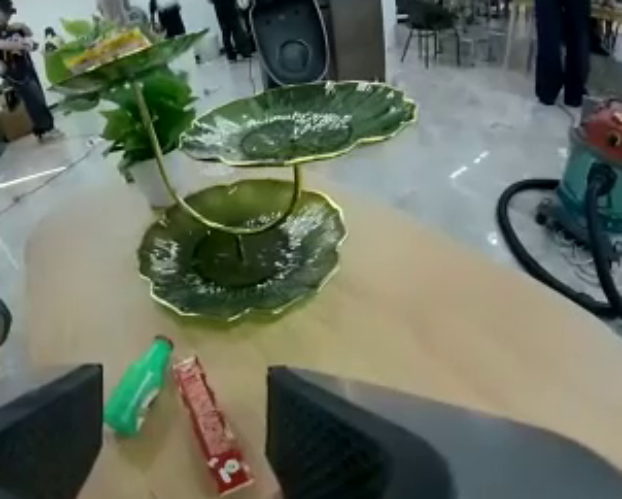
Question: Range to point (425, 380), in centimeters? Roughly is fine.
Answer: Approx. 27 cm.

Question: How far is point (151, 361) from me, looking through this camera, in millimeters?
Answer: Approx. 243 mm.

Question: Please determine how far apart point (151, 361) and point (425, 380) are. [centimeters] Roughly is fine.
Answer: Approx. 24 cm.

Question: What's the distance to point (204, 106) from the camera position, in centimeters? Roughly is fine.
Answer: Approx. 253 cm.

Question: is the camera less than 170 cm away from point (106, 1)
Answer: Nope.

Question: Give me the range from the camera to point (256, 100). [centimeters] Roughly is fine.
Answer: Approx. 32 cm.

